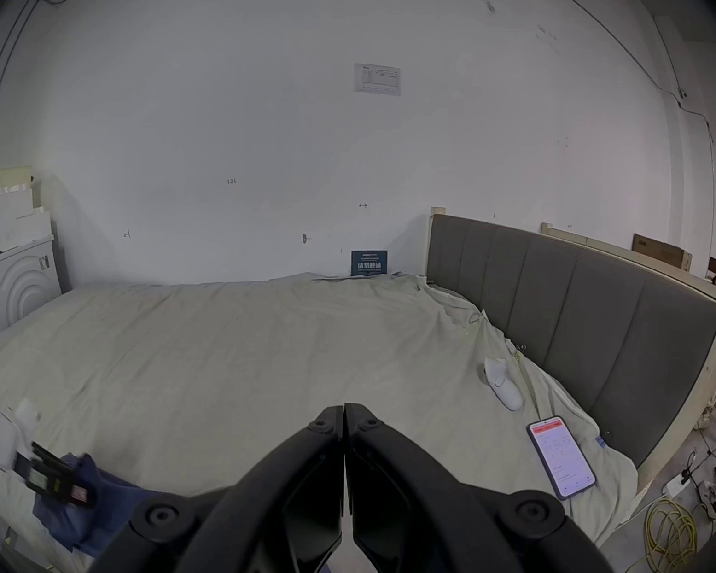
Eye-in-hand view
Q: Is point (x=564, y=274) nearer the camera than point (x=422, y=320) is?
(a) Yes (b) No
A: (a) Yes
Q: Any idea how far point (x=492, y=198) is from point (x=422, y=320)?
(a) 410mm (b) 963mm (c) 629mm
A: (b) 963mm
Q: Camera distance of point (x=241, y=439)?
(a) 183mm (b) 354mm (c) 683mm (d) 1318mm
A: (b) 354mm
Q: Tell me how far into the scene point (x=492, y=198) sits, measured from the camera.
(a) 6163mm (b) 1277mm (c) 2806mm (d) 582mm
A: (b) 1277mm
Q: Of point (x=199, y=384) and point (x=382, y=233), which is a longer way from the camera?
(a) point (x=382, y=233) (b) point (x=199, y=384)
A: (a) point (x=382, y=233)
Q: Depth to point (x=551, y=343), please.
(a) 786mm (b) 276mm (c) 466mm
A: (c) 466mm
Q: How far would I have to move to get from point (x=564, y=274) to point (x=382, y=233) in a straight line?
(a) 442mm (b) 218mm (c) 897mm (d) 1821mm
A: (c) 897mm
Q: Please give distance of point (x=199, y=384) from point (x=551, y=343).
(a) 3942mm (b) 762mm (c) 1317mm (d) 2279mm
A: (b) 762mm
